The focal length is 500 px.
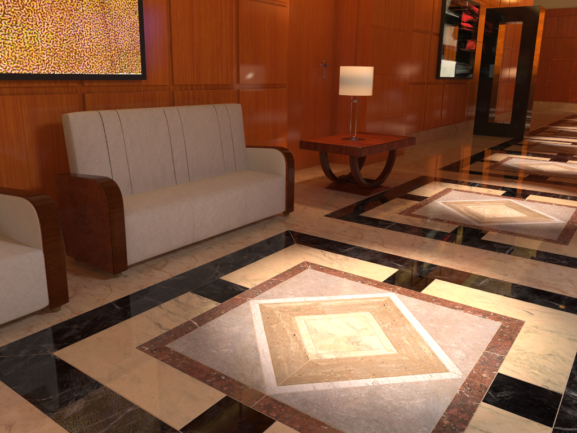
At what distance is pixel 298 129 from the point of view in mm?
6210

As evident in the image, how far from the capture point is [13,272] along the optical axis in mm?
2294

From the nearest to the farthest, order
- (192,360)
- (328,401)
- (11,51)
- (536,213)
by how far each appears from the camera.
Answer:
(328,401) → (192,360) → (11,51) → (536,213)

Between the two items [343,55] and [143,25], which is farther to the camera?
[343,55]

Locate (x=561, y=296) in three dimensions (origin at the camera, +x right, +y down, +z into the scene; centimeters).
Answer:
(154, 56, 282)

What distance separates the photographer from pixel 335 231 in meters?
3.91

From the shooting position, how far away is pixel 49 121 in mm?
3252

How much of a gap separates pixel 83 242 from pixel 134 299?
59cm

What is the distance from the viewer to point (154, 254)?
3136mm

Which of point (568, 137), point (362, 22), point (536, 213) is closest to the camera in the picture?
point (536, 213)

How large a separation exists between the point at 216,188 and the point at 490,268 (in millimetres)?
1935

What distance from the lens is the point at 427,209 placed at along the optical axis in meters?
4.59

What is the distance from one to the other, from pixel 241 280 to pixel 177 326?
614 millimetres

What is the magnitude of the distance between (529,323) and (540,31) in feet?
29.3

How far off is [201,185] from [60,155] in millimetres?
958

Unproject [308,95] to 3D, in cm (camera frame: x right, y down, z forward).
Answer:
(25, -127, 627)

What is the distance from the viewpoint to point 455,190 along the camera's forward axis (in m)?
5.38

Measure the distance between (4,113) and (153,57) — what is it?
3.95 ft

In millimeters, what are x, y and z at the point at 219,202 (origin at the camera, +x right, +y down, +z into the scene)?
(-488, 44, 3530)

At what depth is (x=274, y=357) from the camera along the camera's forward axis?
7.10 feet

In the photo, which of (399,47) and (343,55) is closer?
(343,55)

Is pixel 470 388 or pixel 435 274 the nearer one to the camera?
pixel 470 388

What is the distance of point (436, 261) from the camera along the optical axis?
3316mm
